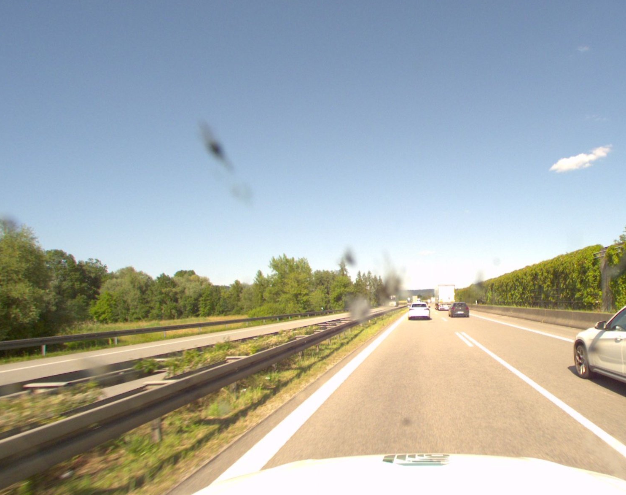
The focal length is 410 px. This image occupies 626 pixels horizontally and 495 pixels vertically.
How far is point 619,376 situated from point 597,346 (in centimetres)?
105

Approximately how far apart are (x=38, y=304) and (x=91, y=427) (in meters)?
36.2

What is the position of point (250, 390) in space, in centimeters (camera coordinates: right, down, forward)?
(-96, 229, 682)

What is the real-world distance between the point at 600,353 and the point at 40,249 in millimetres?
39237

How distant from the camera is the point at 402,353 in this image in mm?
11083

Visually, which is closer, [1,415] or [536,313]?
[1,415]

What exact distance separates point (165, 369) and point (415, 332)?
1309cm

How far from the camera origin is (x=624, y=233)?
54.5 metres

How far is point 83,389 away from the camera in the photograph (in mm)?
4210

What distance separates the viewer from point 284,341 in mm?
8609

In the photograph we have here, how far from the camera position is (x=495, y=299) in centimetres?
5140

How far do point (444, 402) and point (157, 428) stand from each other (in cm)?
365

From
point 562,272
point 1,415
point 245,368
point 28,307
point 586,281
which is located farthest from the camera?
point 28,307

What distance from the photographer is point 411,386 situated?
22.0 ft

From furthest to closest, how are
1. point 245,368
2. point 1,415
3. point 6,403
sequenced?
point 245,368, point 6,403, point 1,415

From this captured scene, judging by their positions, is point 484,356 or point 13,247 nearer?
point 484,356

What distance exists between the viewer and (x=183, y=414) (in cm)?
565

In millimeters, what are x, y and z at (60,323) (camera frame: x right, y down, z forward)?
(-19257, 6286, 37859)

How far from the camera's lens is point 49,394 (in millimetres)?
4476

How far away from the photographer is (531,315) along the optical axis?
27859mm

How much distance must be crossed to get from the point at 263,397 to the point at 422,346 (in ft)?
24.4

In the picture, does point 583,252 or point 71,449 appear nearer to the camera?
point 71,449

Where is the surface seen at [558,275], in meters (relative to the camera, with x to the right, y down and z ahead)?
(18.12, 1.84, 26.97)
